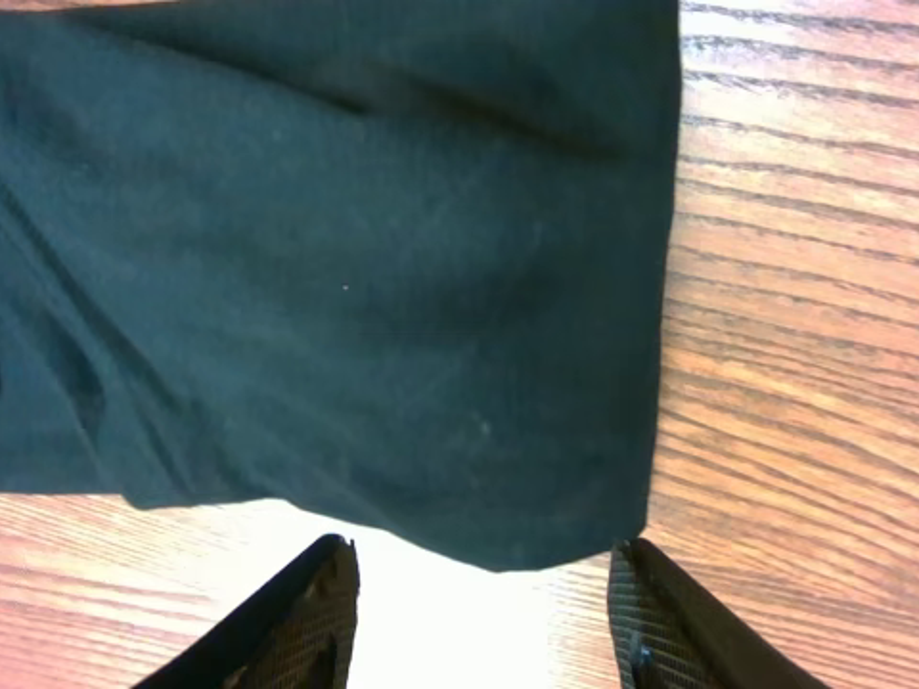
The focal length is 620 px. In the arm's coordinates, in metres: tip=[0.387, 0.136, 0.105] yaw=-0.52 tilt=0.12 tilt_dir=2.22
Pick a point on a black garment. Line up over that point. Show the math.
Black garment: at (270, 222)
Going straight down, the gripper lands at: (521, 333)
Offset right in the image ≈ -0.077 m
Offset up in the image ≈ 0.031 m
Image right, in the arm's axes = (cos(yaw), sin(yaw)) = (cos(-0.52), sin(-0.52)) = (0.868, -0.497)
Image up, in the arm's axes = (-sin(yaw), cos(yaw)) = (0.497, 0.868)
Move = offset right × image right + offset up × image up = -0.077 × (0.868, -0.497) + 0.031 × (0.497, 0.868) = (-0.051, 0.065) m
New position = tip + move = (0.387, 0.136) + (-0.051, 0.065) = (0.336, 0.201) m
Distance to move = √((-0.051)² + 0.065²) = 0.083 m
Lined up before the move (within 0.02 m)? 0.083 ≥ 0.02, so no
